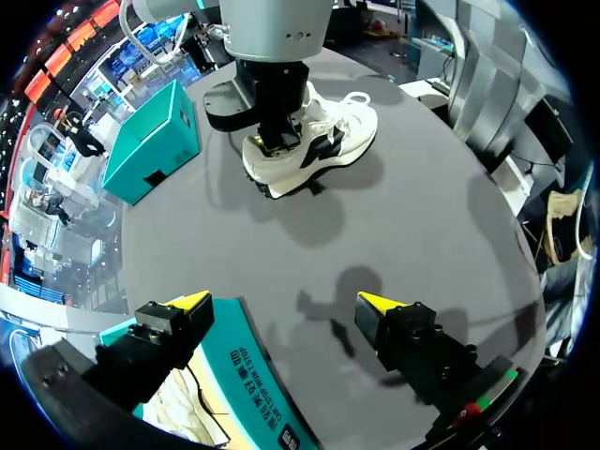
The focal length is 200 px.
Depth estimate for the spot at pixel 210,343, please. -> That's 187 mm.
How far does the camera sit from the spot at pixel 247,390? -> I'd estimate 181 mm.
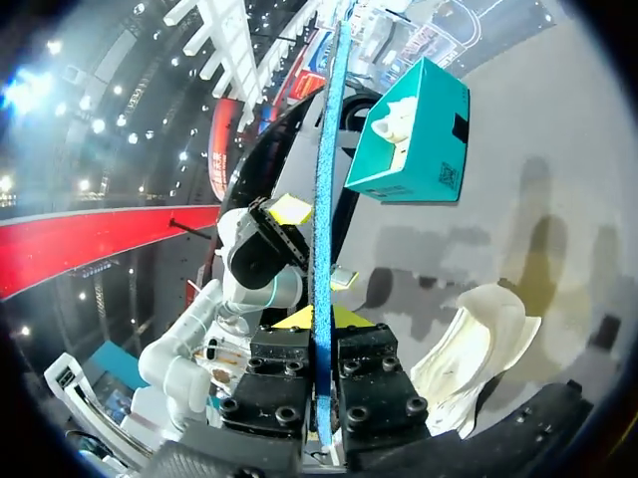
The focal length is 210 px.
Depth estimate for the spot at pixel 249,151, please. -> That's 2349 mm.
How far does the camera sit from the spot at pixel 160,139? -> I'd estimate 3841 mm.
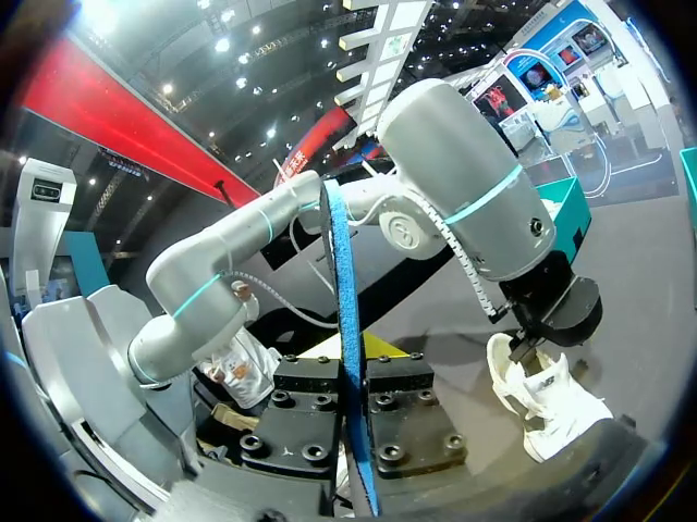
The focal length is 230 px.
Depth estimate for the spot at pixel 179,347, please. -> That's 268 mm.
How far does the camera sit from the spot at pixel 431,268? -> I'd estimate 2756 mm.
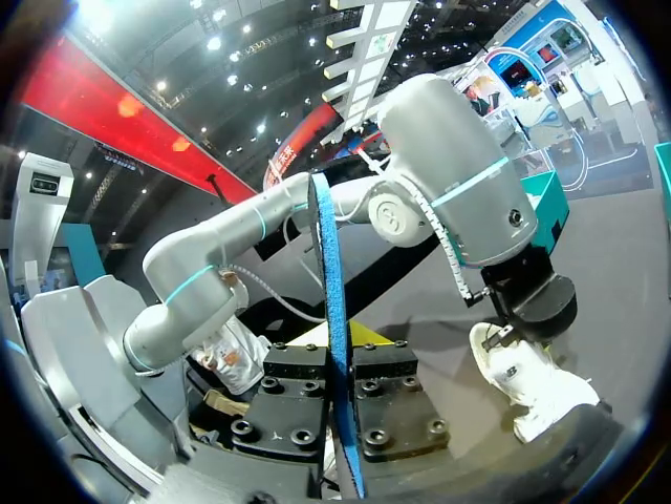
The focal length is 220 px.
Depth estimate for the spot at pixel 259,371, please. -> That's 1036 mm.
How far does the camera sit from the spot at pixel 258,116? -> I'd estimate 4971 mm.
